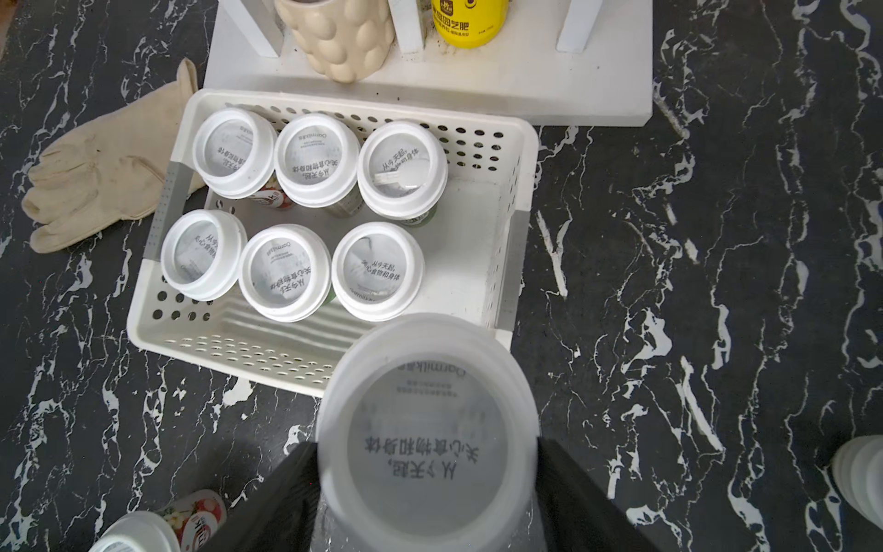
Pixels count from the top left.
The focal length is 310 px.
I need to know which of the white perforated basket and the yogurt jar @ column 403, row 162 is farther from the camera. The white perforated basket.
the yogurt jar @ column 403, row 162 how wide 7.0 cm.
